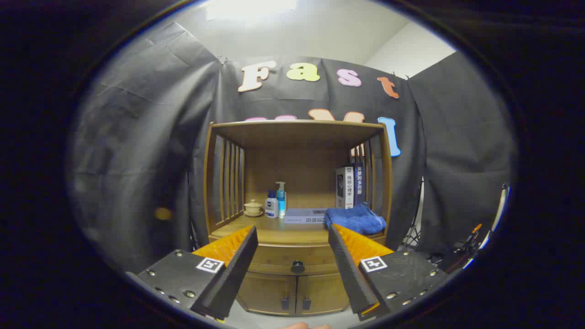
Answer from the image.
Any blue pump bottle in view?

Yes.

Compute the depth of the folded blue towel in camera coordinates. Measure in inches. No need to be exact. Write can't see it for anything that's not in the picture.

16 in.

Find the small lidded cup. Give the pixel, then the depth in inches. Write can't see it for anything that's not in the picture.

(252, 208), 24 in

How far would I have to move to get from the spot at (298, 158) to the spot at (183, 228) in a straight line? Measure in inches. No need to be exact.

31 in.

